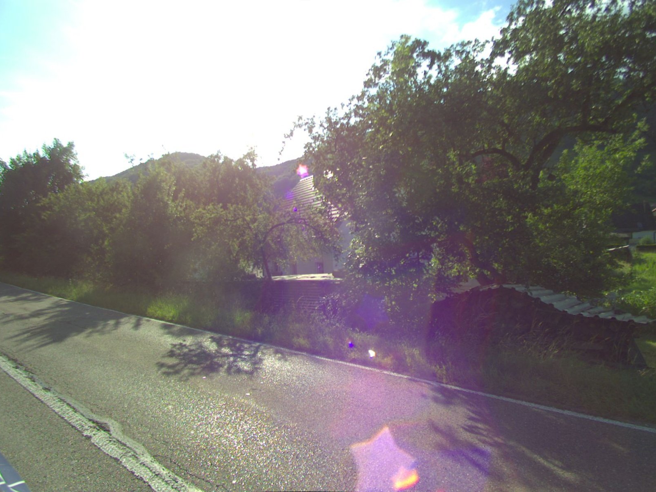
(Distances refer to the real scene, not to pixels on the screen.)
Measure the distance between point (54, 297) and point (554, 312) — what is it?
14319 millimetres

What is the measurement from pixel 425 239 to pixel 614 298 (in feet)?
17.0

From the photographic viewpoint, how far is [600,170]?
400 inches

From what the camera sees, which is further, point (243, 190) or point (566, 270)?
point (243, 190)

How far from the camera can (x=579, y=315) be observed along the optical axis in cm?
673

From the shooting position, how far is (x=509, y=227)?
6.96m

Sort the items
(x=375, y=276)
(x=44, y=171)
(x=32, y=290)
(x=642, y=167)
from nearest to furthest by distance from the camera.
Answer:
(x=375, y=276), (x=642, y=167), (x=32, y=290), (x=44, y=171)

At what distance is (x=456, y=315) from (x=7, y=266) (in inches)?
1212

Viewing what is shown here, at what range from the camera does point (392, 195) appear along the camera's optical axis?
22.8ft

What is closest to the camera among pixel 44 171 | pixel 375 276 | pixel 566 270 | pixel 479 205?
pixel 479 205

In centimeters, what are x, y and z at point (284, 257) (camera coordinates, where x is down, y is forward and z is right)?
(30, 1053, -113)

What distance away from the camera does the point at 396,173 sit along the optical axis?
6912 millimetres

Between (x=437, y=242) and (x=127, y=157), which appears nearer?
(x=437, y=242)

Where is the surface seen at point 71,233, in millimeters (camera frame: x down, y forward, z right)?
(-592, 19892, -12855)

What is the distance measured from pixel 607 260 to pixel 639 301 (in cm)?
654

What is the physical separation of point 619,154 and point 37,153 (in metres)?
30.3

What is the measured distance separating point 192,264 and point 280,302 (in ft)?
13.7

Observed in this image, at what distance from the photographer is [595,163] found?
1083cm

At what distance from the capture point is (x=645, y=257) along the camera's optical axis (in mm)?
9613

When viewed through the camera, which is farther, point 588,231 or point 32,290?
point 32,290

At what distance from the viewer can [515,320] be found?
289 inches

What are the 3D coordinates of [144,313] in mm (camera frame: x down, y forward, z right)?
(1538, 9342, -4286)

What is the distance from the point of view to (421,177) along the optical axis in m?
7.00
